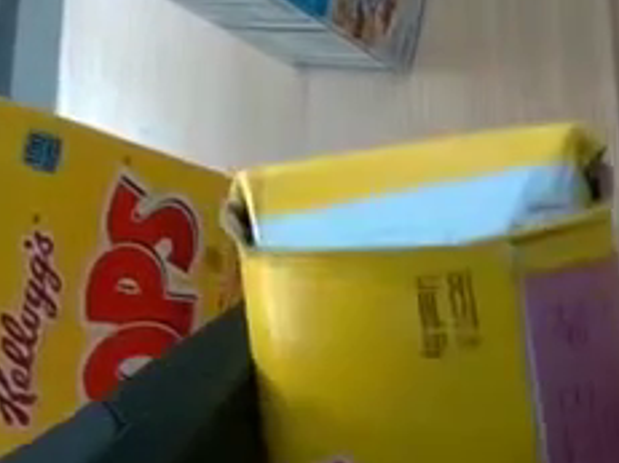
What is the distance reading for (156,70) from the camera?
0.287m

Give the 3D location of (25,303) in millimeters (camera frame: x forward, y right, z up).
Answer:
(152, -48, -12)

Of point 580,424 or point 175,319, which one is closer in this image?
point 580,424

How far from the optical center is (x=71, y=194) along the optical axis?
15.9 cm

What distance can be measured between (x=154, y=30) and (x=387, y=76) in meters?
0.092

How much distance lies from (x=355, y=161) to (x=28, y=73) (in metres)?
1.849

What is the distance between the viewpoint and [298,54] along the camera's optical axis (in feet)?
0.788

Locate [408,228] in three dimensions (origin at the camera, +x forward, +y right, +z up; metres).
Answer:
(0.075, 0.009, 0.000)

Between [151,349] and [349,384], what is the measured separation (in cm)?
10.5

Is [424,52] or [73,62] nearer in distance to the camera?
[424,52]

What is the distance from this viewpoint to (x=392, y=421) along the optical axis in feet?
0.250

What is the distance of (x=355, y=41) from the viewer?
215 millimetres

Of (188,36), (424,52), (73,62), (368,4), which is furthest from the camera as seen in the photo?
(73,62)

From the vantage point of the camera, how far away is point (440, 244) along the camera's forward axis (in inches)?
2.85

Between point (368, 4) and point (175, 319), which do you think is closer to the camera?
point (175, 319)

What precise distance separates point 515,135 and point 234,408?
3.5 cm

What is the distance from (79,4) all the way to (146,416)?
26.9cm

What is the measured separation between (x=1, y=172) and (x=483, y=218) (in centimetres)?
9.9

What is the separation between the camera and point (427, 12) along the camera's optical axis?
0.772ft

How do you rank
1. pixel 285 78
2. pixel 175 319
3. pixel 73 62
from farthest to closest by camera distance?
pixel 73 62
pixel 285 78
pixel 175 319

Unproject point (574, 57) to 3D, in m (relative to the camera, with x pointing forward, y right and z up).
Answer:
(0.210, 0.066, 0.044)

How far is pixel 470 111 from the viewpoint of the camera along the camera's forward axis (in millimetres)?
224

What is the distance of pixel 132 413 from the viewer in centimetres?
7.3
